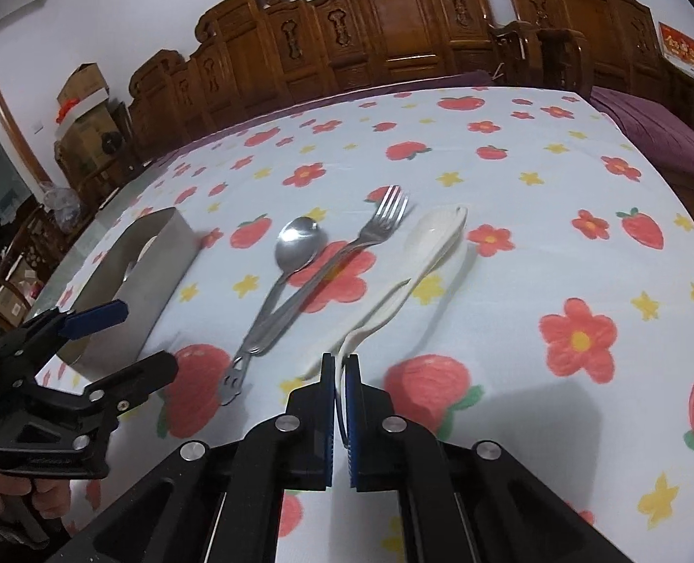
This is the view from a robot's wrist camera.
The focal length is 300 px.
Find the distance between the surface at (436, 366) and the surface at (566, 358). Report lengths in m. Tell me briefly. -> 0.078 meters or so.
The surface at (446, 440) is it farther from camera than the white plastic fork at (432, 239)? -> No.
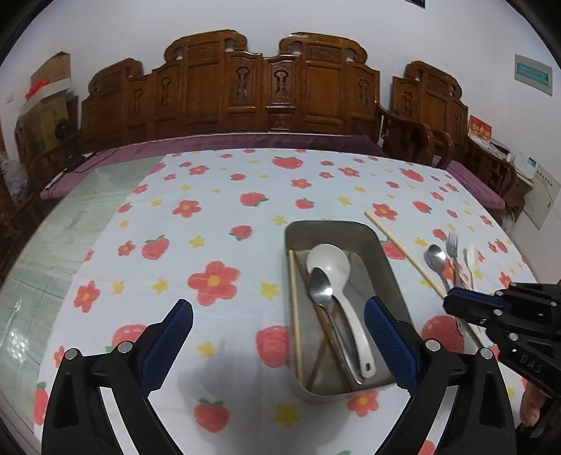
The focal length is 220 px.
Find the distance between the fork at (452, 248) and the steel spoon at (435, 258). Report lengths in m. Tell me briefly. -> 0.097 meters or so.
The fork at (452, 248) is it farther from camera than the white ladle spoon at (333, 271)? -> Yes.
